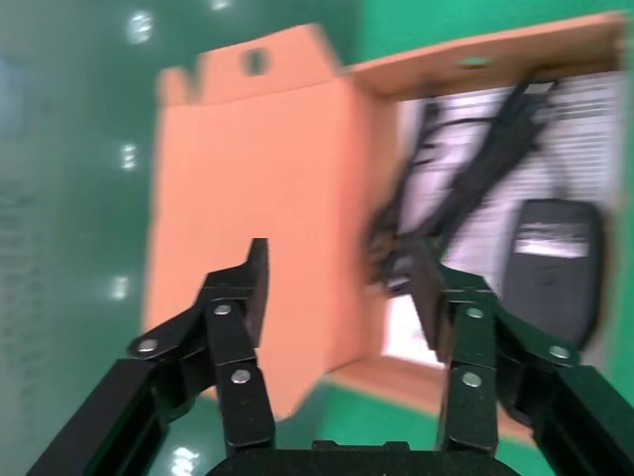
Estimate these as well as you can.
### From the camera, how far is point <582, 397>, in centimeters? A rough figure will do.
9

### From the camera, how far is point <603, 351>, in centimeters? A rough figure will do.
27

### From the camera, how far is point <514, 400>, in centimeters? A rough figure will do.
11

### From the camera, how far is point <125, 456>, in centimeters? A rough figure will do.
9

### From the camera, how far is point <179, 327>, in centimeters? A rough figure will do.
11

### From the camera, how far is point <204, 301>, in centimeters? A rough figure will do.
12

